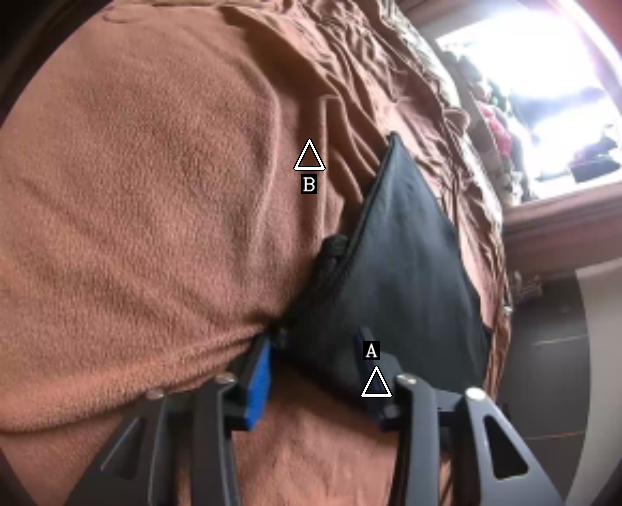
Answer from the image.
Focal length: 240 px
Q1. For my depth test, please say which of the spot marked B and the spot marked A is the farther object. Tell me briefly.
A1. Farther: the spot marked B

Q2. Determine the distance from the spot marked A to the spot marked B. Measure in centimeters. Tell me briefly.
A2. Looks like 13.5 cm.

